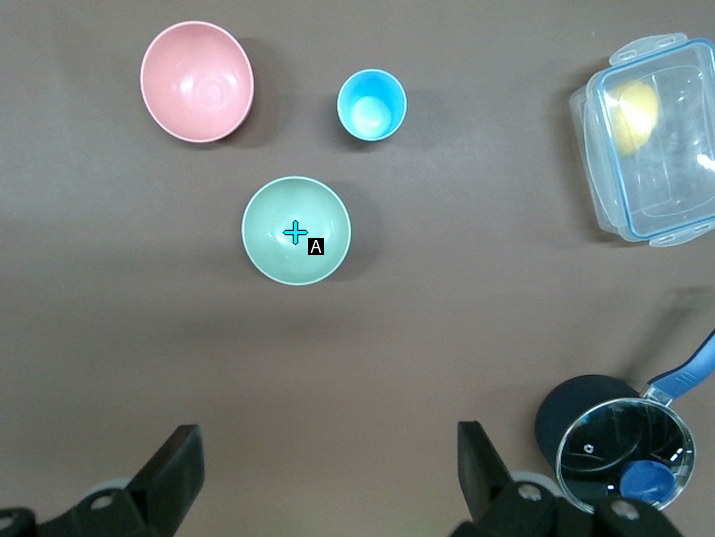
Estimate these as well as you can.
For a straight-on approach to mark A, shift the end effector 2.8 inches left and 2.4 inches up.
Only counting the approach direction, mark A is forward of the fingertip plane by 16.7 inches.
